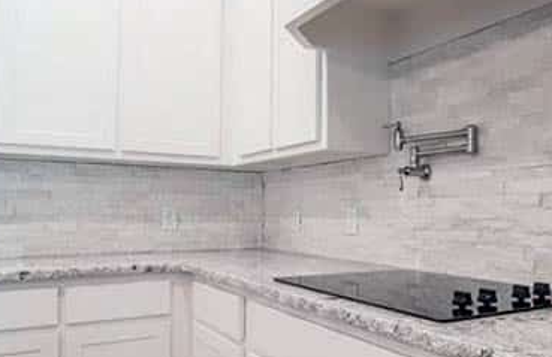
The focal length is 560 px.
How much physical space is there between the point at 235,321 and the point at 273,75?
3.60ft

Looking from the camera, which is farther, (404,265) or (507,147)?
(404,265)

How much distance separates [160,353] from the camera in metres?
2.45

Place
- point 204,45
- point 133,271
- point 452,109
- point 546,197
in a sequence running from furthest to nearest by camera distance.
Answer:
point 204,45, point 133,271, point 452,109, point 546,197

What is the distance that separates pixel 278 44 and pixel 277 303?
4.12ft

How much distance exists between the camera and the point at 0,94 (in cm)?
250

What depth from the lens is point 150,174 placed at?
3052 millimetres

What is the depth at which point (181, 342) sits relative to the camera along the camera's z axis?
2.48 meters

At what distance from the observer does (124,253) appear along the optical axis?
2935 mm

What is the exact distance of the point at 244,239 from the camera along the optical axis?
10.7ft

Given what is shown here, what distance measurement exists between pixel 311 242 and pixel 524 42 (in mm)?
1453

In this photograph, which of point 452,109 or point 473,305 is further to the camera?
point 452,109

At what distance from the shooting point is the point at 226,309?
2072 millimetres

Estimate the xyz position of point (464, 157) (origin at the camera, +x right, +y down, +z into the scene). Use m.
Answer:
(0.64, -0.07, 1.83)

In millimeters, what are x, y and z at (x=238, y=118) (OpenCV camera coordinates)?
(-166, -287, 2824)

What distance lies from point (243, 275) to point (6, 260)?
1.28 metres

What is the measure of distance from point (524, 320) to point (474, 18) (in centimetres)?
107

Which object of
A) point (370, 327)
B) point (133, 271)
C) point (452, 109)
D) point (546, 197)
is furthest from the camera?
point (133, 271)

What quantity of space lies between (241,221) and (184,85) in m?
0.84

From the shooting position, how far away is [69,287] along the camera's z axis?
2.32m

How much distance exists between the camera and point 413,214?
2062 mm

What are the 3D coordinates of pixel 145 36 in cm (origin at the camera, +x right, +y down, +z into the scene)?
(-58, -66, 278)
